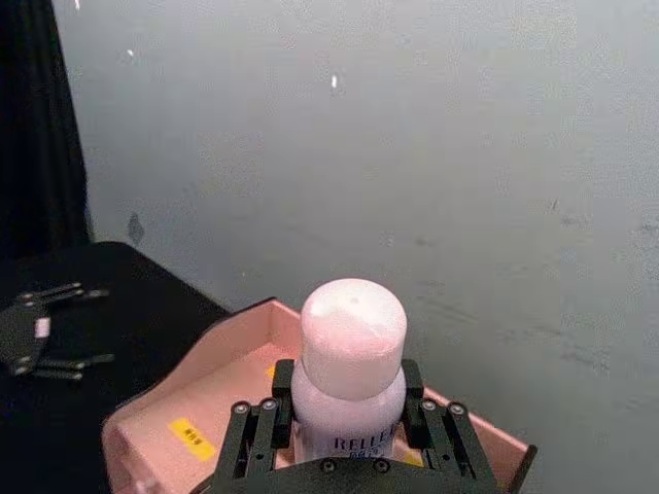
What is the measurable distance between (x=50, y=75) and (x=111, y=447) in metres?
0.802

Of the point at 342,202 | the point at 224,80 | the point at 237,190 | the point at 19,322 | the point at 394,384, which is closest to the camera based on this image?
the point at 394,384

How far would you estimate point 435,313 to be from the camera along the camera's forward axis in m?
0.418

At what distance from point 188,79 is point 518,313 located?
526mm

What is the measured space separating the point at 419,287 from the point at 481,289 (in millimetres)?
65

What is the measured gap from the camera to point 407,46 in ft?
1.185

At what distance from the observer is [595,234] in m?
0.306

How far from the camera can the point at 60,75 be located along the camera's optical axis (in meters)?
0.829

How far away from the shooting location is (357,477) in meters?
0.099

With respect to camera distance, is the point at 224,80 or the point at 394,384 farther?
the point at 224,80

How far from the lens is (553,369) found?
13.91 inches

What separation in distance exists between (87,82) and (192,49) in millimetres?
374

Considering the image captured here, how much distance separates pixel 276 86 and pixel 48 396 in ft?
1.457

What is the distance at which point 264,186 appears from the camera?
1.766 feet

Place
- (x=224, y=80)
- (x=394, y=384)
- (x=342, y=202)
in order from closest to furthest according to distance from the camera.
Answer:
(x=394, y=384), (x=342, y=202), (x=224, y=80)

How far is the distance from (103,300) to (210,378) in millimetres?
137

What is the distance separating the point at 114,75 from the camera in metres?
0.718

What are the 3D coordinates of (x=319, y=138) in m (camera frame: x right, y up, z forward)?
(-0.008, 0.122, 0.455)

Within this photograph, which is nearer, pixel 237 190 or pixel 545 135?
pixel 545 135

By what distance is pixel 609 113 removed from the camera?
0.281 meters

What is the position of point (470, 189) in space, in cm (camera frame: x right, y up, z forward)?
(12.8, 5.1, 36.0)

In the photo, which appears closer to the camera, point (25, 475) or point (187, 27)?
point (25, 475)

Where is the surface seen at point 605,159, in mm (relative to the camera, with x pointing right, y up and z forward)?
(201, 64, 289)
